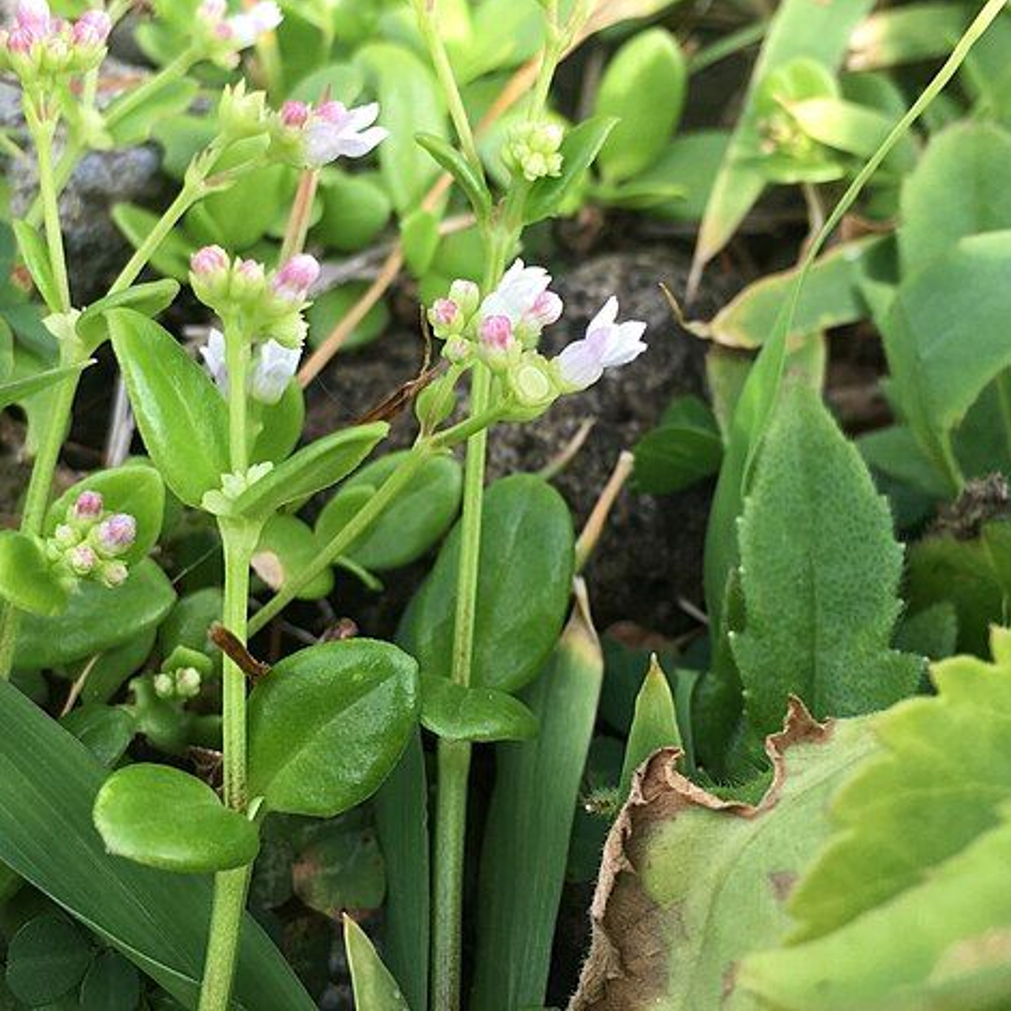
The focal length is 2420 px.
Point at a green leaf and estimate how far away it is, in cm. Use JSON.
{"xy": [816, 576], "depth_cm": 18.8}
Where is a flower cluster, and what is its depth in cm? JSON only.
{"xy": [520, 333], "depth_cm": 16.9}
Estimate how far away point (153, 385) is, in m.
0.170
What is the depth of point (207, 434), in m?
0.172
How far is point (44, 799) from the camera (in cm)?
17.2
